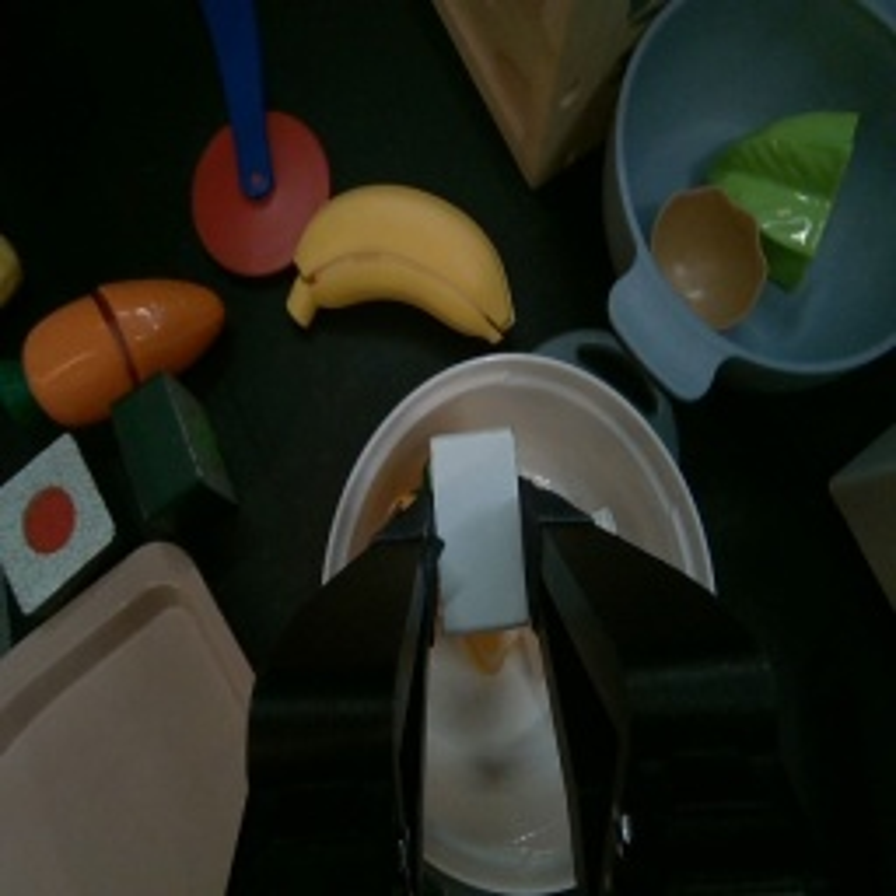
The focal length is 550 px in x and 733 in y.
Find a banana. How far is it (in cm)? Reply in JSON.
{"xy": [397, 257], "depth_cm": 22.3}
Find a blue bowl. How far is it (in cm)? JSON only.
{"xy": [719, 110], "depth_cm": 24.7}
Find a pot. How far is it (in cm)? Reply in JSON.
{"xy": [407, 474], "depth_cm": 19.4}
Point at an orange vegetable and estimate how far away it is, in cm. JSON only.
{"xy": [124, 348], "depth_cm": 21.4}
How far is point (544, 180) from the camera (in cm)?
25.5
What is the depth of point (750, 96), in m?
0.243
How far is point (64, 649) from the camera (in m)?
0.211
